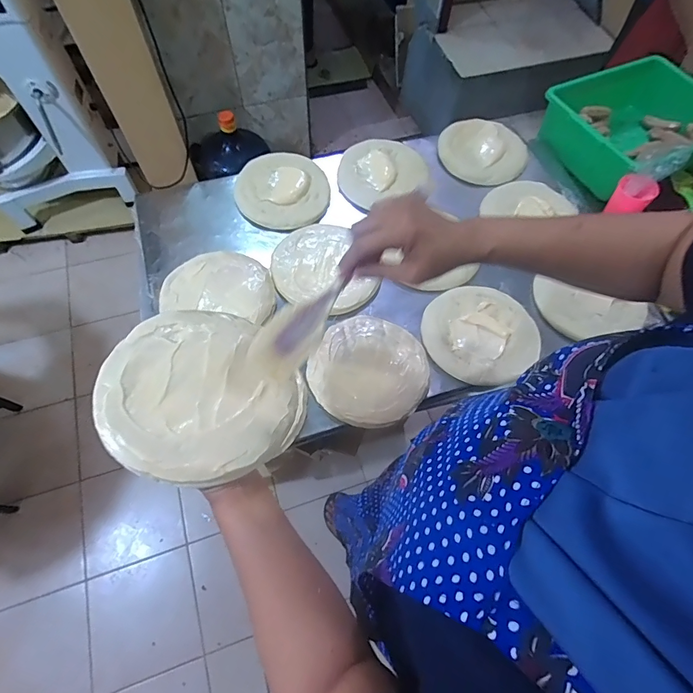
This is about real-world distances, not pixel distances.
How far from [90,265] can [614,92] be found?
1973 millimetres

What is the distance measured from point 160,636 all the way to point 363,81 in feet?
9.07

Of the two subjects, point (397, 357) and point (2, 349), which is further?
point (2, 349)

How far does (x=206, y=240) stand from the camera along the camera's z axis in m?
0.79

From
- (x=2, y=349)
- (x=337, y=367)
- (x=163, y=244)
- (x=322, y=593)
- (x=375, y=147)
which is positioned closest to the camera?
(x=322, y=593)

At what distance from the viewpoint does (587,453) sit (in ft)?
0.69

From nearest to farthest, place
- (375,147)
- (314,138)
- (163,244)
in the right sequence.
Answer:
(163,244) → (375,147) → (314,138)

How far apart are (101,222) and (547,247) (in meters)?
2.06

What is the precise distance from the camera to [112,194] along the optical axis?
1788mm

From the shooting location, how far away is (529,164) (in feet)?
3.08

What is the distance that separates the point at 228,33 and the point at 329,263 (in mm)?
1138

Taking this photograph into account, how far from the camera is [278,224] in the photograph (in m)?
0.81

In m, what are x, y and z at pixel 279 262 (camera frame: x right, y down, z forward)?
(-0.131, -0.163, 0.768)

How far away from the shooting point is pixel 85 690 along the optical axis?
1.13 m

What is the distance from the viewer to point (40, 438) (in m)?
1.41

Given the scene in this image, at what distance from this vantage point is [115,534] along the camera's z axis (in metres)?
1.31

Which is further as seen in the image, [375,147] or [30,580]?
[30,580]

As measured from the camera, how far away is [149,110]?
1348 millimetres

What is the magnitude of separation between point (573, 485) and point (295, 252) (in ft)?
2.19

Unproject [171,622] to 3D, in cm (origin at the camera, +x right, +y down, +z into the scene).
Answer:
(-53.1, 83.8, 119.3)

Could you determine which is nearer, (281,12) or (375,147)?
(375,147)

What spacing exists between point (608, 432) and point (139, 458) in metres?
0.36

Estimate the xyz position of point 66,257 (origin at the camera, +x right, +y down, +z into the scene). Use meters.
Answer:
(-1.261, -0.401, 1.772)
